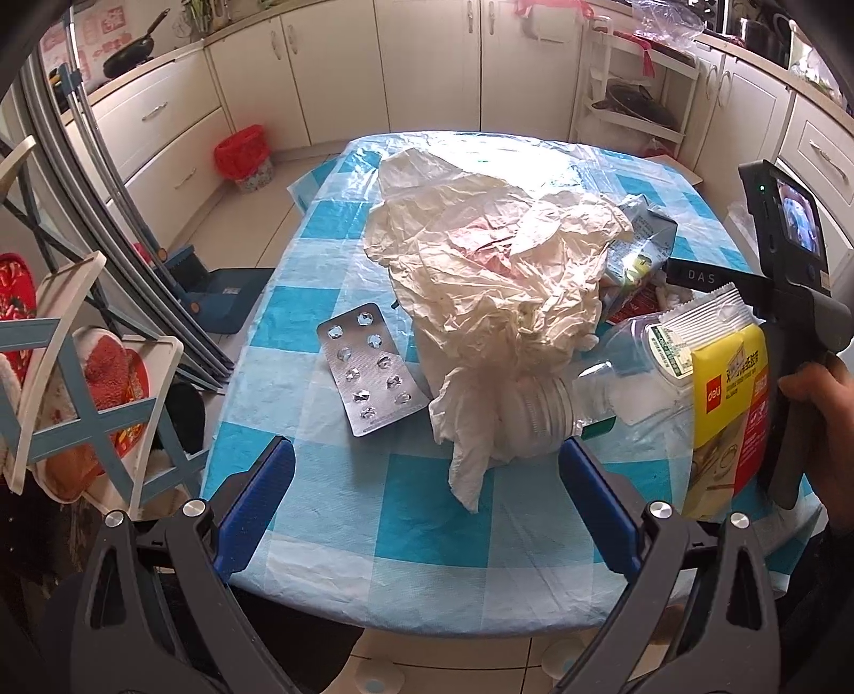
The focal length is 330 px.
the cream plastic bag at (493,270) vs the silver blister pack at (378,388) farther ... silver blister pack
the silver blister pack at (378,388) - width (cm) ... 4.2
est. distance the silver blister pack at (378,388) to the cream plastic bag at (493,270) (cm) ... 9.4
